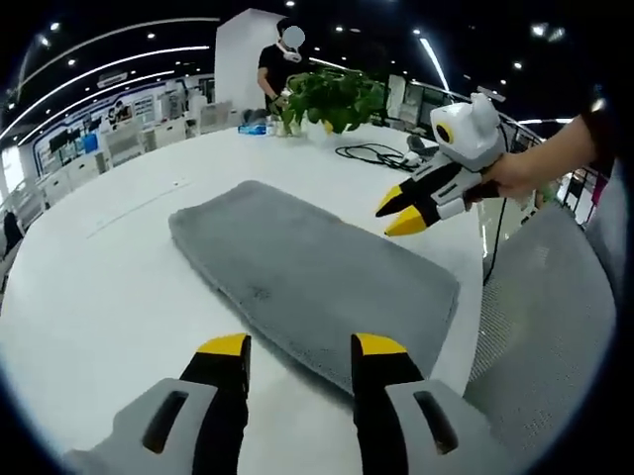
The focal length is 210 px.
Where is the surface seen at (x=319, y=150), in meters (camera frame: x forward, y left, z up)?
(0.620, -0.029, 0.283)

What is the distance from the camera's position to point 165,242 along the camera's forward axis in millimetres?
245

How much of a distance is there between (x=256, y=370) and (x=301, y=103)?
708 millimetres

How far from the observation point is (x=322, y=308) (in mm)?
174

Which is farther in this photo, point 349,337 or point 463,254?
point 463,254

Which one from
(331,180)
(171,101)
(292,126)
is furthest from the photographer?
(171,101)

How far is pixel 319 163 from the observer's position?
0.517 metres

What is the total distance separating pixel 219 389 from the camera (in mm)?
54

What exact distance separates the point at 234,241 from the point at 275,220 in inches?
2.55

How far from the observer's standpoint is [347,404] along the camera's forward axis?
0.123m

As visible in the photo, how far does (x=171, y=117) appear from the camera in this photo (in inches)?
89.07

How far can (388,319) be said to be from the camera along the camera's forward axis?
167 mm

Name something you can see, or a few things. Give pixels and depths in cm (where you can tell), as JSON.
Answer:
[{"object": "round white table", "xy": [109, 287]}, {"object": "standing person", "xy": [277, 64], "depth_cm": 117.3}, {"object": "potted plant", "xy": [332, 99], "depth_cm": 55.8}, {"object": "grey towel", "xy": [307, 267], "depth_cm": 21.2}, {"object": "grey mesh chair", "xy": [555, 327]}]

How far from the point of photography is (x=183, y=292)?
190mm

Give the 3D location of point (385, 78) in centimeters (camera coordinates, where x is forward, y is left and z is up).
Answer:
(149.2, -73.8, 158.2)

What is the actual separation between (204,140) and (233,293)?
0.851m

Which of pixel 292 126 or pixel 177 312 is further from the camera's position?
pixel 292 126

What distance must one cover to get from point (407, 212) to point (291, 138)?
675mm
